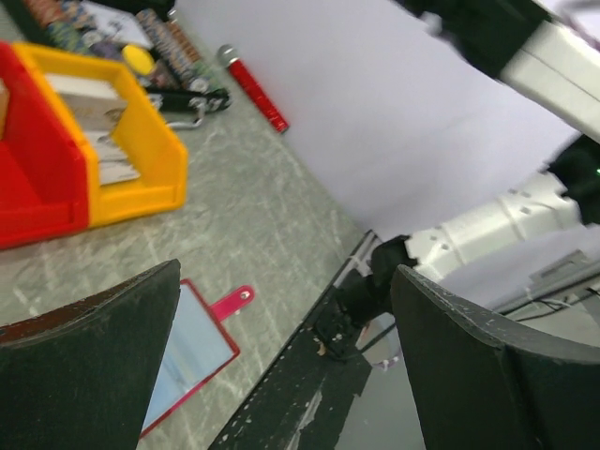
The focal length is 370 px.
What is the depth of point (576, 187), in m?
0.402
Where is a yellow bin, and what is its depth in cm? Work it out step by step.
Location: (151, 144)
Edge pixels: (81, 55), (149, 214)
Apparent size = √((149 − 81)² + (214 − 55)²) = 173 px
Actual size ≈ 18.6 cm
Depth = focal length × actual size / apparent size = 370 × 18.6 / 173 = 39.8 cm
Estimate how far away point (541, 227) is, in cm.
42.6
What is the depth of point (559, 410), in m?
0.056
